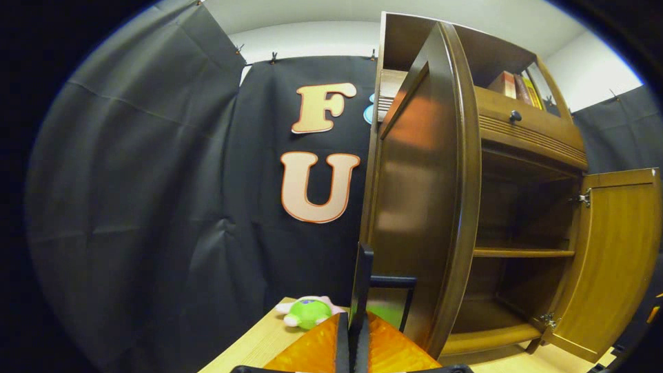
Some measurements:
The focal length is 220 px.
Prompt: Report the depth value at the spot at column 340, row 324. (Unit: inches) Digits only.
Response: 4.1

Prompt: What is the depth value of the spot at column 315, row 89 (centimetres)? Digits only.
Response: 97.3

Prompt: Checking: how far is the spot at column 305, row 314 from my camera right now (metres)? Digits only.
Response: 0.523

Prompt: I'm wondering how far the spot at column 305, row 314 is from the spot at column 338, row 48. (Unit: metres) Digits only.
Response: 1.477

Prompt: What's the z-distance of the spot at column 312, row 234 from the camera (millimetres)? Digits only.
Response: 882

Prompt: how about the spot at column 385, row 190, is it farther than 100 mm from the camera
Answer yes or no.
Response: Yes.

